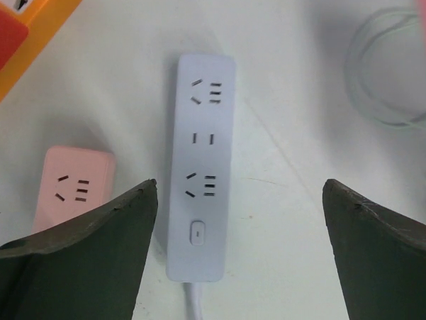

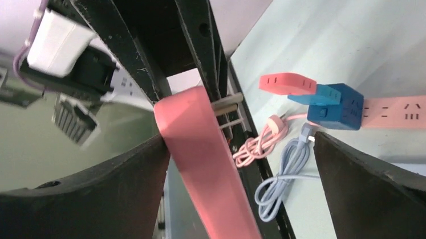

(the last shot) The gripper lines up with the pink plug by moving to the right.
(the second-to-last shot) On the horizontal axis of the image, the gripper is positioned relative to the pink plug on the right.
